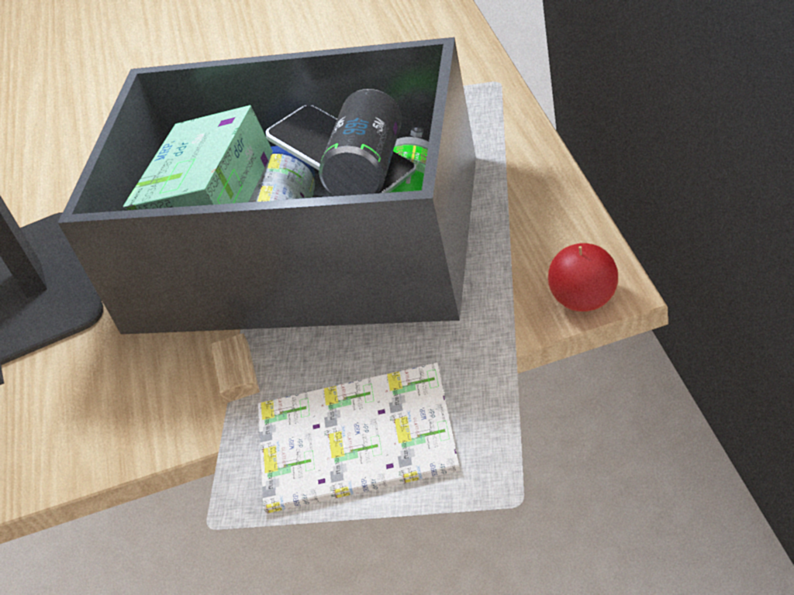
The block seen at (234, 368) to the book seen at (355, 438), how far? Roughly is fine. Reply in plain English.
Best guess: 160 mm.

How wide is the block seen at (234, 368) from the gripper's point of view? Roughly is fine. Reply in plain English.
I'd say 38 mm.

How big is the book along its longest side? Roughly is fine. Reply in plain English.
Estimated 182 mm.

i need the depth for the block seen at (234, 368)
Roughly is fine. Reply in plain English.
The camera is 1104 mm from the block seen at (234, 368).

